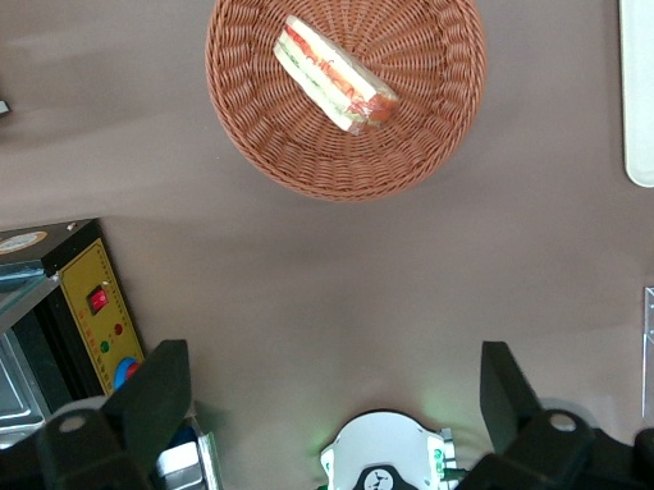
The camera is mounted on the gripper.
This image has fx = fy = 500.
alignment offset from the tool axis to the basket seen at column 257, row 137 (centimetres; use signs: + is right and up) = (-11.9, +4.4)
the sandwich left/right of gripper = left
